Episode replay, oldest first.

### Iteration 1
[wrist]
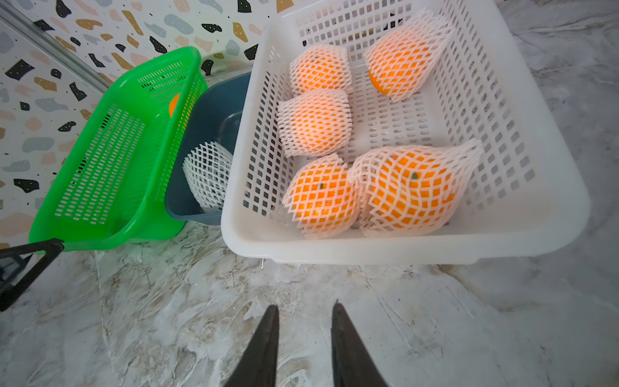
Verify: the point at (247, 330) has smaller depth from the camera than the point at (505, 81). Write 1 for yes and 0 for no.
0
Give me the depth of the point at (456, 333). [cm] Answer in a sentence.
The depth is 20.1 centimeters.

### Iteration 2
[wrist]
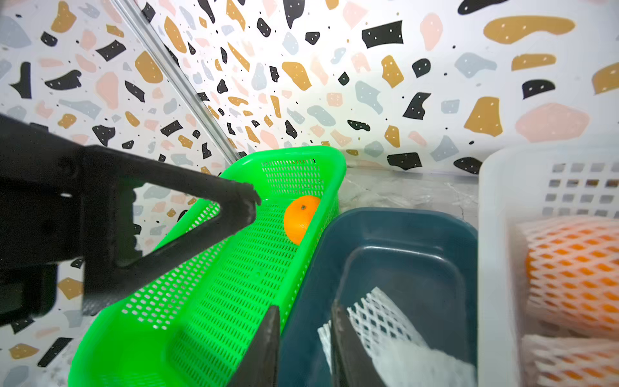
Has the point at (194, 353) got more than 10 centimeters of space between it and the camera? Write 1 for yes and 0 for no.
1
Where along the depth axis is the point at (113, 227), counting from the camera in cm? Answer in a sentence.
Its depth is about 8.6 centimeters.
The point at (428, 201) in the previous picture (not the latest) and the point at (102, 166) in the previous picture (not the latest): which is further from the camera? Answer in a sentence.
The point at (102, 166) in the previous picture (not the latest) is the more distant one.

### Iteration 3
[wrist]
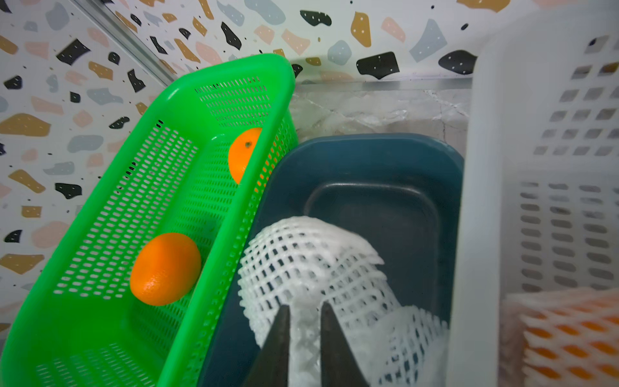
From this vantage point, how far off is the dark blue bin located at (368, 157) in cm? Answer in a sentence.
I'd estimate 19.8 centimeters.

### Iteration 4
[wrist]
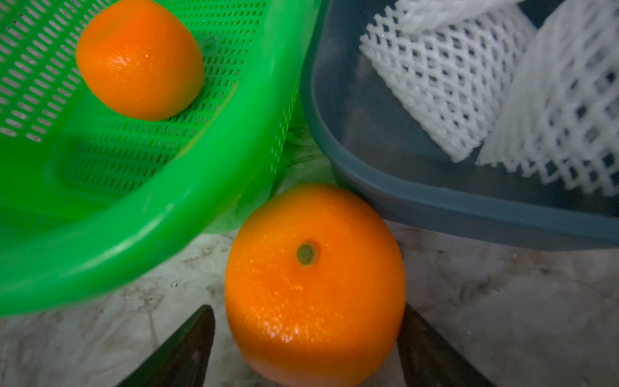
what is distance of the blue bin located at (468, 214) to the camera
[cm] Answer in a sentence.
I'd say 6.3 centimeters.
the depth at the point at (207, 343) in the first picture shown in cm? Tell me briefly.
Depth: 27.8 centimeters.
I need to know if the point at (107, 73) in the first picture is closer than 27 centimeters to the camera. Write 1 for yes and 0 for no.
0
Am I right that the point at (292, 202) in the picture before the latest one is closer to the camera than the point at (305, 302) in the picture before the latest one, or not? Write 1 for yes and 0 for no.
0
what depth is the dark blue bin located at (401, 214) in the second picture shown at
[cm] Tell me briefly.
Approximately 24.6 centimeters.
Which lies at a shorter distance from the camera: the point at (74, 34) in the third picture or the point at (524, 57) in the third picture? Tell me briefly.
The point at (524, 57) in the third picture, I think.
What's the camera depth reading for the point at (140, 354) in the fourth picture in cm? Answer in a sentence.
The point at (140, 354) in the fourth picture sits about 12.4 centimeters away.
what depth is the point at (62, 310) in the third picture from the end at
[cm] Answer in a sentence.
It's 47.1 centimeters away.
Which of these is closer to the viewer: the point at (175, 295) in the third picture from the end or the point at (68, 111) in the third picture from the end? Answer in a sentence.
The point at (175, 295) in the third picture from the end is in front.
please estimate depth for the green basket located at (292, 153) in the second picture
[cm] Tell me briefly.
37.6 centimeters or so.
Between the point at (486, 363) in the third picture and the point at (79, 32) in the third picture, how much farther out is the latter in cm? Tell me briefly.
35.5 centimeters, approximately.
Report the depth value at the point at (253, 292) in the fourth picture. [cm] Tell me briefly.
7.6 centimeters, roughly.
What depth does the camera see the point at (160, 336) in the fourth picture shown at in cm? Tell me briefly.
12.6 centimeters.
